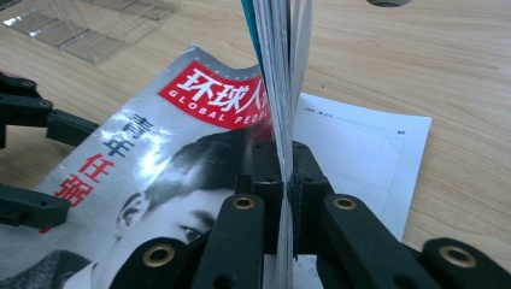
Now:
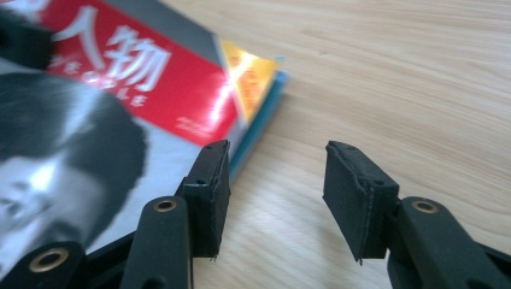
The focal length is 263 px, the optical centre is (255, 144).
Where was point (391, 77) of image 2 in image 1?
[380, 111]
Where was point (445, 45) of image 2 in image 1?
[427, 85]
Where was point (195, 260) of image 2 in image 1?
hidden
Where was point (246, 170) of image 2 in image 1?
hidden
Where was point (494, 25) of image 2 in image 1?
[468, 71]
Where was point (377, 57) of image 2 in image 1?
[370, 92]
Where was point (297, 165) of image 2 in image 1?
hidden
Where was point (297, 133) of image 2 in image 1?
hidden
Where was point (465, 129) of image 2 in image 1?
[442, 159]
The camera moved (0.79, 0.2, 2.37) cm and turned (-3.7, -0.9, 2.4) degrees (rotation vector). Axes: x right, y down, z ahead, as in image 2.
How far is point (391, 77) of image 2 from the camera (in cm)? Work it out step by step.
Match in image 1: (380, 111)
Lens distortion: small
With the camera's turn undone = (380, 111) rotated by (3.7, 0.9, -2.4) degrees = (385, 88)
Shift in y = 88 − 77 = 11 px
Pixels from centre = 88 − 144 = -56 px
Depth = (focal length × move down − pixels from centre × move ahead) / shift = (263 × 0.2 − (-56) × 2.37) / 11 = (52.6 − (-132.72)) / 11 = 185.32 / 11 = 16.8 cm
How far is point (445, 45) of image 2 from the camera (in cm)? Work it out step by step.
Match in image 1: (427, 85)
Lens distortion: small
With the camera's turn undone = (427, 85) rotated by (3.7, 0.9, -2.4) degrees = (433, 59)
Shift in y = 59 − 45 = 14 px
Pixels from centre = 59 − 144 = -85 px
Depth = (focal length × move down − pixels from centre × move ahead) / shift = (263 × 0.2 − (-85) × 2.37) / 14 = (52.6 − (-201.45)) / 14 = 254.05 / 14 = 18.1 cm
